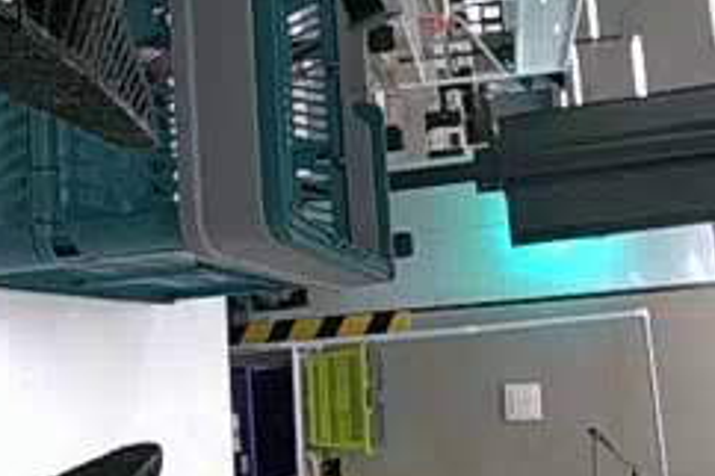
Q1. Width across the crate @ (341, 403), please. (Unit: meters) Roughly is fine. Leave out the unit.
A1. 0.22

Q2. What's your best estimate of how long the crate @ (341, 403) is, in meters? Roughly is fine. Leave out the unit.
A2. 0.32

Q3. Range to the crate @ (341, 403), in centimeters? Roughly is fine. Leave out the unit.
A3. 204

